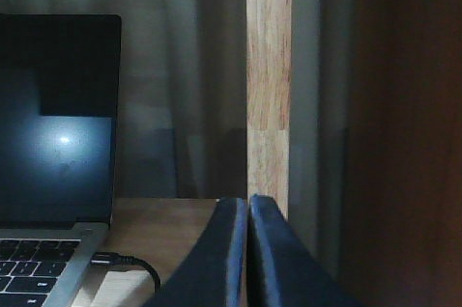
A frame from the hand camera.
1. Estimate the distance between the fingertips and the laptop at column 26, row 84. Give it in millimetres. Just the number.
438
